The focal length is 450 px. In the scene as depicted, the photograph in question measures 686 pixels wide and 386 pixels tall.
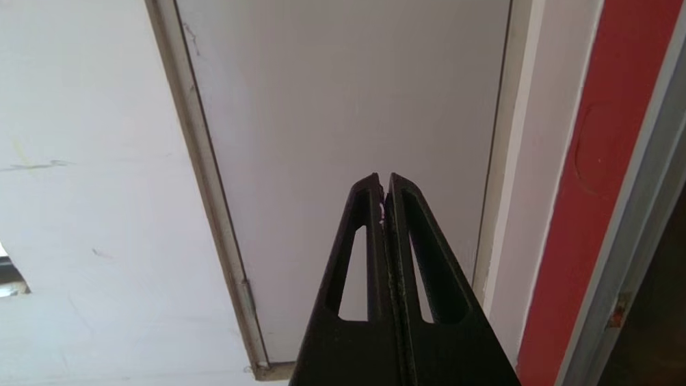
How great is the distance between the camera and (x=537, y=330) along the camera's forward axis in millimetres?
997

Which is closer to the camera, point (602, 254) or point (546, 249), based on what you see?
point (602, 254)

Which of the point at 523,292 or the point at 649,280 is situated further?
the point at 523,292

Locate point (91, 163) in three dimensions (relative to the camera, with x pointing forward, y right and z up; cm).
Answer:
(84.4, -47.4, 5.4)

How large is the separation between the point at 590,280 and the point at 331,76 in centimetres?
56.6

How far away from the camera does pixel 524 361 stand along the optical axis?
1.086 m

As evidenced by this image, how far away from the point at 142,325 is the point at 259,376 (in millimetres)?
336

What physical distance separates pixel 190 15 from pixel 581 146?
0.690 metres

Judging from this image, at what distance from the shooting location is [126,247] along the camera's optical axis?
3.127 feet

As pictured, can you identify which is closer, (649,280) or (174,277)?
(649,280)

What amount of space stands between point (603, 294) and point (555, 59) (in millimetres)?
403

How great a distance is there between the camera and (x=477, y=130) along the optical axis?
0.834 metres

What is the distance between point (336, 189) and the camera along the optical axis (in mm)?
902

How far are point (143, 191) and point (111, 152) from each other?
9.5 centimetres

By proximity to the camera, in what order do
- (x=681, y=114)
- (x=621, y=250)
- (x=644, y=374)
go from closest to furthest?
(x=681, y=114), (x=621, y=250), (x=644, y=374)

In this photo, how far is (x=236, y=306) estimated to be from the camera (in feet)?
3.430

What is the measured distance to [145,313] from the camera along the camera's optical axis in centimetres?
106.2

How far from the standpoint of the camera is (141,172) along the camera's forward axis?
2.800 ft

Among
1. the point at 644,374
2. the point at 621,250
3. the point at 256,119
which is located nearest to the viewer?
the point at 621,250

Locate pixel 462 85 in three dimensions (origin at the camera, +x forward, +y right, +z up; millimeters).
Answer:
(789, 210, 187)

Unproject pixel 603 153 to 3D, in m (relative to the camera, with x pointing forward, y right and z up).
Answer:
(0.700, 0.411, 0.061)

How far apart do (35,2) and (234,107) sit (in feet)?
1.082

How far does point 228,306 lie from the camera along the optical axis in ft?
3.436
